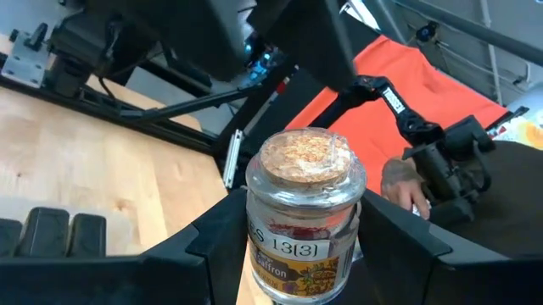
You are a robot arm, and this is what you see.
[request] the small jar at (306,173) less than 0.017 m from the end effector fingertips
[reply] nope
